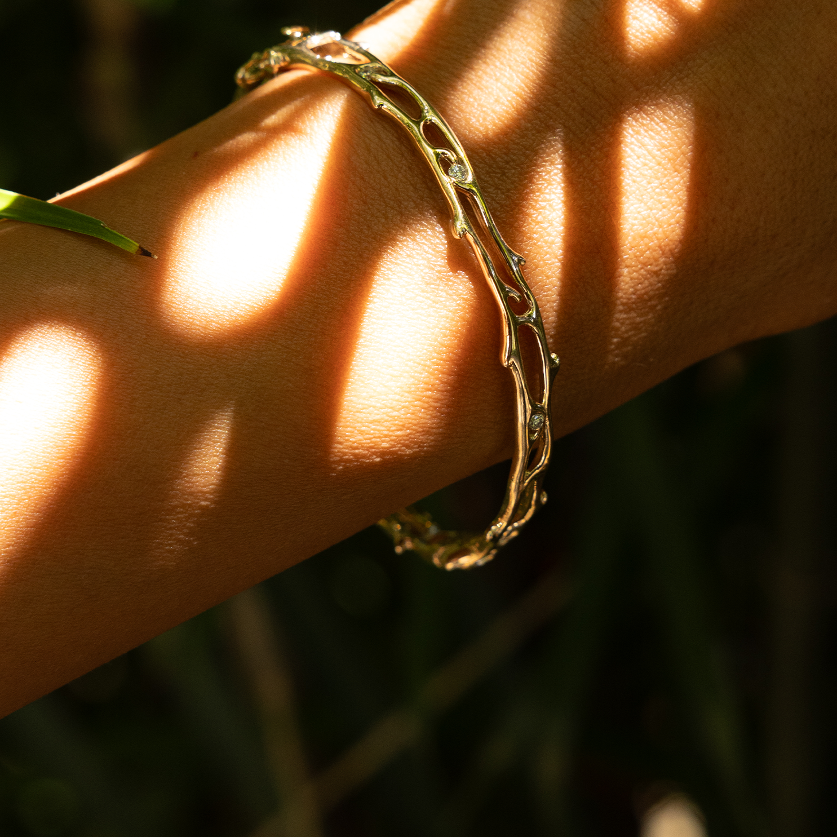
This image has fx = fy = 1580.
Q1. Camera-to-bangle bracelet @ column 489, row 264 range, in centimeters? A rough figure will do.
A1. 18 cm

Q2. Can u tell how long the bangle bracelet @ column 489, row 264 is
Report lengths in centimeters. A rough figure will do.
A2. 6 cm

